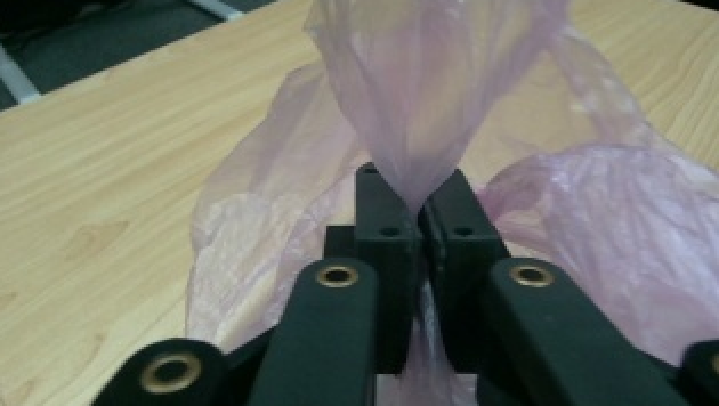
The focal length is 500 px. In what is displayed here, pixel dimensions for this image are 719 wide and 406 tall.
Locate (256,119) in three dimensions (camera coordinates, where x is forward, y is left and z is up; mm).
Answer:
(373, 77, 63)

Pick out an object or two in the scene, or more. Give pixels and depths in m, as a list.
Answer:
- bag [441,33]: 0.093 m

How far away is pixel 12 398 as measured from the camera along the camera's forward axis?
0.226 metres

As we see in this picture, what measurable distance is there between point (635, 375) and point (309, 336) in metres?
0.038

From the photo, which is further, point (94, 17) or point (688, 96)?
point (94, 17)

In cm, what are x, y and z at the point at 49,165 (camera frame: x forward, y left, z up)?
(34.0, 21.3, 2.6)

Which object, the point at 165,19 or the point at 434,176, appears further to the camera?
the point at 165,19

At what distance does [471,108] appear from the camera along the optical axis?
0.097 meters

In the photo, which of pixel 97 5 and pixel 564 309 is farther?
pixel 97 5

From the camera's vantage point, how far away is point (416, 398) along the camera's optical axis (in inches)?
3.53

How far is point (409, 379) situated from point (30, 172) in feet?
1.120

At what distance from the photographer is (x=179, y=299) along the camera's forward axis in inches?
10.29

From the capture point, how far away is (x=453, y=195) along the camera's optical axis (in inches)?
3.87

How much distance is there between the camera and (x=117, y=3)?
208.5 centimetres

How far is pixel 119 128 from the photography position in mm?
367

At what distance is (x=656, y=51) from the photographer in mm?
433

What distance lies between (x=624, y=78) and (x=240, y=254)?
0.372m

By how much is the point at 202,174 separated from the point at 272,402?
29.5 cm
